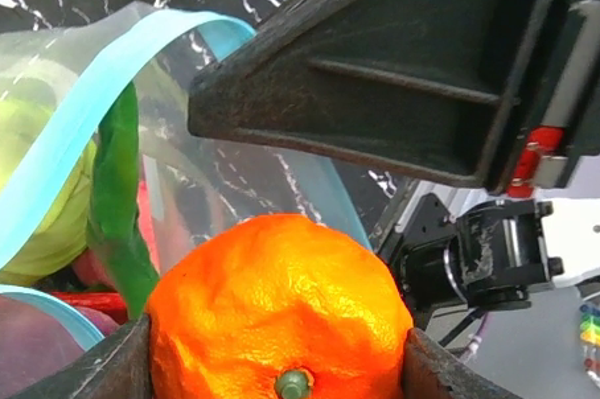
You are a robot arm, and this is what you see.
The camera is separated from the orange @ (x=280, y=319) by 12.5 centimetres.
